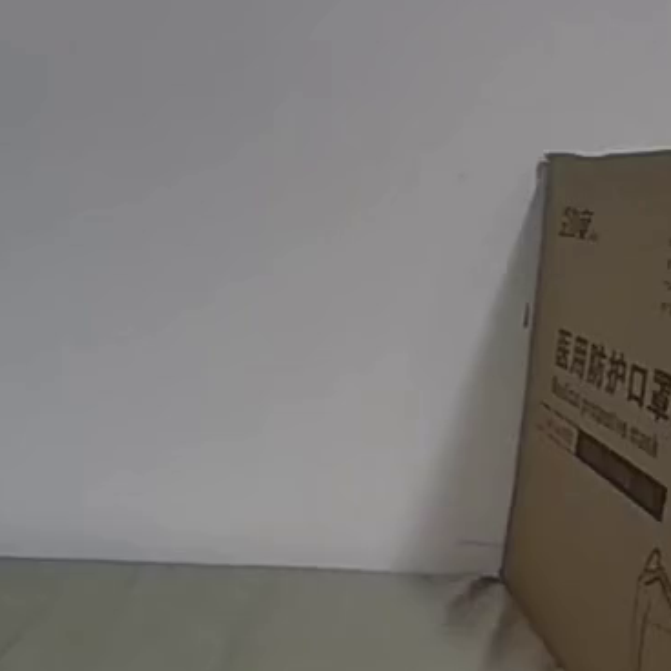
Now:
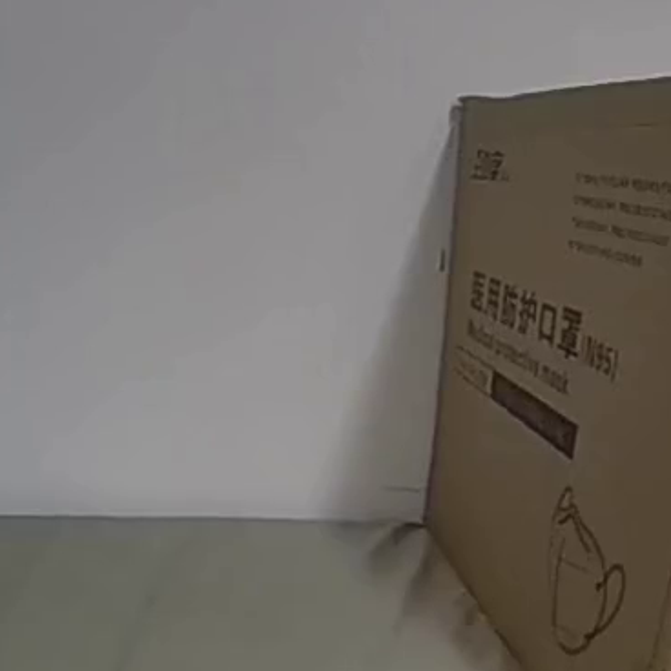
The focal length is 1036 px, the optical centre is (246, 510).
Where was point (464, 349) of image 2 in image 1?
[547, 406]
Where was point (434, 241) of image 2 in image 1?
[519, 297]
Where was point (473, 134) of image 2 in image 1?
[560, 191]
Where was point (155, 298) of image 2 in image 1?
[241, 346]
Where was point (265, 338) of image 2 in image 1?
[349, 389]
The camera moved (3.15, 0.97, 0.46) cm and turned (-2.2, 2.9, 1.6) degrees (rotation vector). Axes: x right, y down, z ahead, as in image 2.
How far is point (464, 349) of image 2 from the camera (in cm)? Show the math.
Match in image 1: (547, 406)
Lens distortion: too large to triangulate
Estimated depth ≈ 108.1 cm
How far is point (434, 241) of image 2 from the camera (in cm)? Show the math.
Match in image 1: (519, 297)
Lens distortion: too large to triangulate
Estimated depth ≈ 112.6 cm
